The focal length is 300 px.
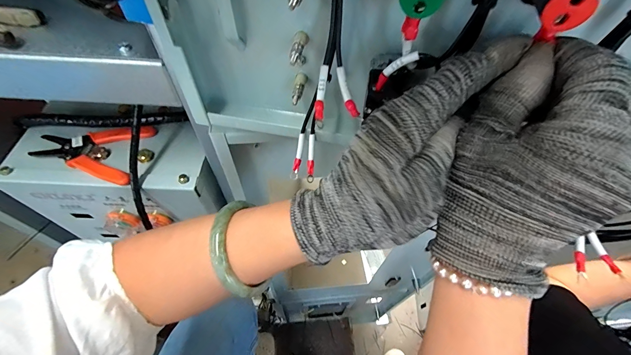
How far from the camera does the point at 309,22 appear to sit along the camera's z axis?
0.202 meters

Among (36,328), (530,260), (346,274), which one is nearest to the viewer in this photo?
(530,260)

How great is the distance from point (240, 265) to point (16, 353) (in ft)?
0.442

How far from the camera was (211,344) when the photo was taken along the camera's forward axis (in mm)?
474

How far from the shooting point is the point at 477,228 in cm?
15.2

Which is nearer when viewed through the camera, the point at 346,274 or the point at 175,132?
the point at 175,132

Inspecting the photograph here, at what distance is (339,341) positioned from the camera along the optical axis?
1.104 metres

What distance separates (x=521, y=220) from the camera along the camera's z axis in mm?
139

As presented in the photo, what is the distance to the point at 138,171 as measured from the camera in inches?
15.50

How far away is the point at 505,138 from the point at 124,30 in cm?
32.5

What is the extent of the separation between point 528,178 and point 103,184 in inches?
17.44

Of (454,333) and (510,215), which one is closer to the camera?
(510,215)

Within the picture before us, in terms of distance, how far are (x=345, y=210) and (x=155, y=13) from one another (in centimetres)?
16.6

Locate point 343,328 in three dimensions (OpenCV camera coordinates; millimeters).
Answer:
(103, 568, 1127)

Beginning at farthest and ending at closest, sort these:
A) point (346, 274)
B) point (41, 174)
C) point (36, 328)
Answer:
1. point (346, 274)
2. point (41, 174)
3. point (36, 328)

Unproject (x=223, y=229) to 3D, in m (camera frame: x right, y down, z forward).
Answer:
(-0.065, 0.036, 0.210)

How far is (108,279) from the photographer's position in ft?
0.751

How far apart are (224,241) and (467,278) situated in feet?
0.495

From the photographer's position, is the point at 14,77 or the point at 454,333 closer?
the point at 454,333

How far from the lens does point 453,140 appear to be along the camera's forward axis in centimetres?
16.6

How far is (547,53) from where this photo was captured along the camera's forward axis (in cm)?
14.7

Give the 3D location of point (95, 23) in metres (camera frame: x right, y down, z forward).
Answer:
(-0.210, -0.147, 0.285)

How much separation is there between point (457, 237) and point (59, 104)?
56.5 cm
